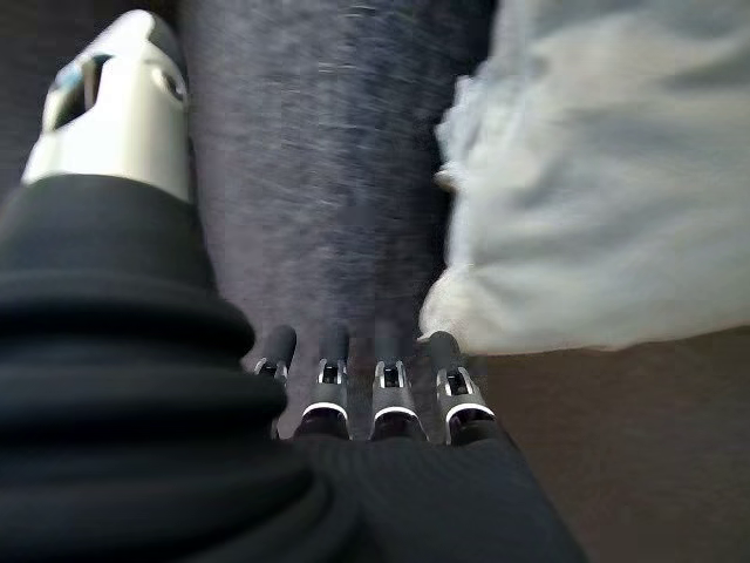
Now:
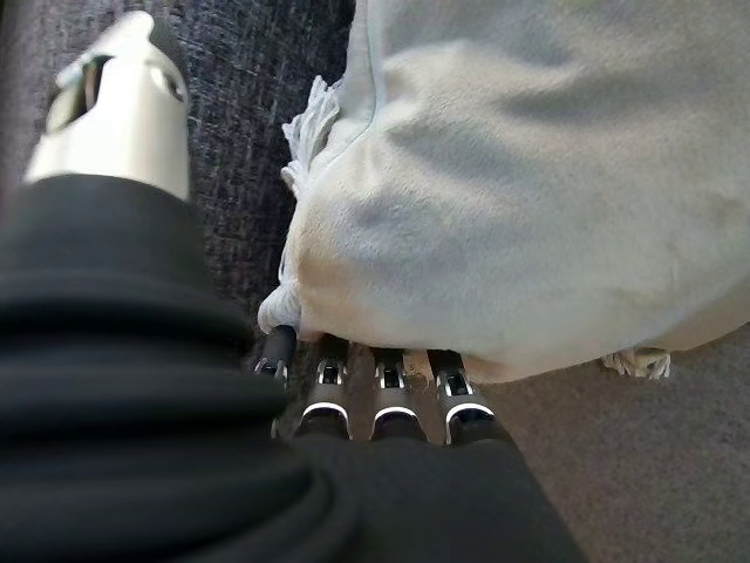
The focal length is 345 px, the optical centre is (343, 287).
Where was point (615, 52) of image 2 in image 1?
out of view
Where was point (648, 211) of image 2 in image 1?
out of view
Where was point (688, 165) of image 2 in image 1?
out of view
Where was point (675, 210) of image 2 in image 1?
out of view
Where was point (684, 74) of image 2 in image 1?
out of view
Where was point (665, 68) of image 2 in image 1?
out of view
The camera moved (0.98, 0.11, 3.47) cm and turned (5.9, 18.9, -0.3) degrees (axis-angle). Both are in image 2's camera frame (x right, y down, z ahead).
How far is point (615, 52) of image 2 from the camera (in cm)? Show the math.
Same point in image 1: out of view, so can't triangulate
Estimated depth ≈ 8.7 cm
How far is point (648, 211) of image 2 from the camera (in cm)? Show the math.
Same point in image 1: out of view, so can't triangulate
Estimated depth ≈ 10.0 cm
